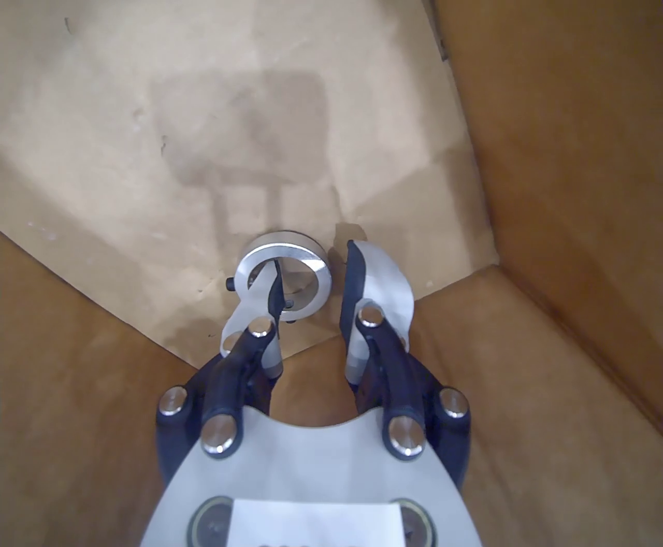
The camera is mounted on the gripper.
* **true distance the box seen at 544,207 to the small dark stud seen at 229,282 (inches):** 5.5
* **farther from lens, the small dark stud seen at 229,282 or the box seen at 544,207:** small dark stud
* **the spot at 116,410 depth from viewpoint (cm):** 12.8
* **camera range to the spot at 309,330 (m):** 0.167
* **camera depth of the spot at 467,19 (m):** 0.068
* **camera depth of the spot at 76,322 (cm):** 13.1
